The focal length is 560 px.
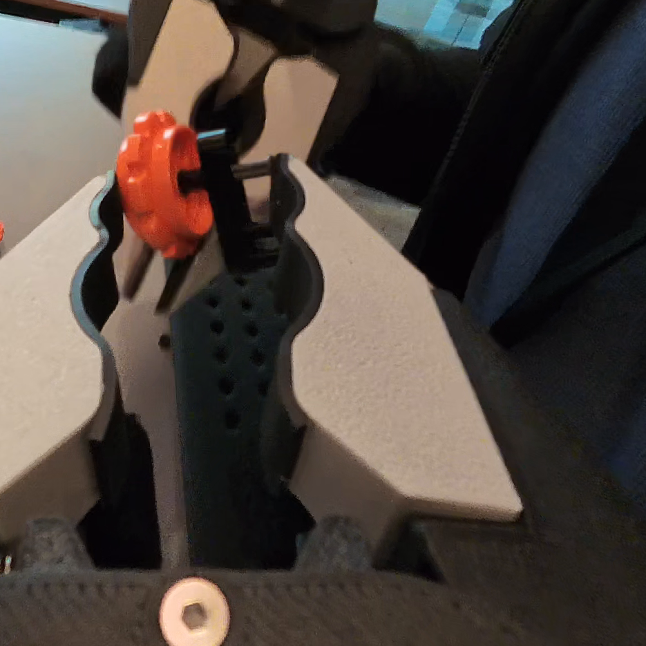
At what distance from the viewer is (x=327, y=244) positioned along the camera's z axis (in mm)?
105

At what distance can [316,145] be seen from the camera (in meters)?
0.18

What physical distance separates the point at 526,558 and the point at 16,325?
0.232 ft

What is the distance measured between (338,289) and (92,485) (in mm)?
48

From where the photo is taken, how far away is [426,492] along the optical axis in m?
0.07

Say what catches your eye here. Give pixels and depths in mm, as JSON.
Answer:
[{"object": "orange wheel", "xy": [164, 184], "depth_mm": 124}, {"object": "shiny metal screw", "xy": [194, 617], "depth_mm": 56}]

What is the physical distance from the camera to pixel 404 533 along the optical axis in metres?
0.07

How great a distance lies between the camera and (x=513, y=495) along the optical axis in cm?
7.3

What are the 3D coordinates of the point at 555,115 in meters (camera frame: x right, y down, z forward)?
(0.094, -0.090, 0.249)

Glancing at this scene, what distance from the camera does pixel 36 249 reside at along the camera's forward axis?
9.3cm

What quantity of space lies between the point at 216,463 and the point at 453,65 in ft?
0.87

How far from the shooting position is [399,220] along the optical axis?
52.6 cm

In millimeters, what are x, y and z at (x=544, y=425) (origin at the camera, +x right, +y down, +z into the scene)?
(26, 12, 82)

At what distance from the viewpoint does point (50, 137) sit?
43.1 centimetres
